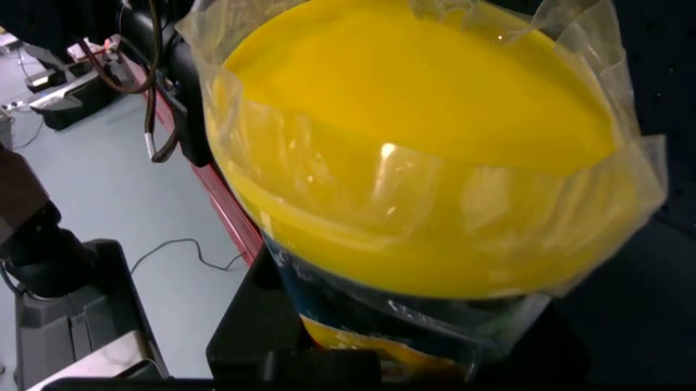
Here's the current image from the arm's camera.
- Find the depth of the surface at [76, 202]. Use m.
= 1.894
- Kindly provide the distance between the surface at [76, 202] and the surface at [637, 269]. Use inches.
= 91.5
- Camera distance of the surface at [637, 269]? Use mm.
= 270
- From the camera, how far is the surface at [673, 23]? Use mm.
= 237
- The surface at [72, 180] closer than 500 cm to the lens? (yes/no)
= Yes.
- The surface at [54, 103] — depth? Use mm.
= 2315
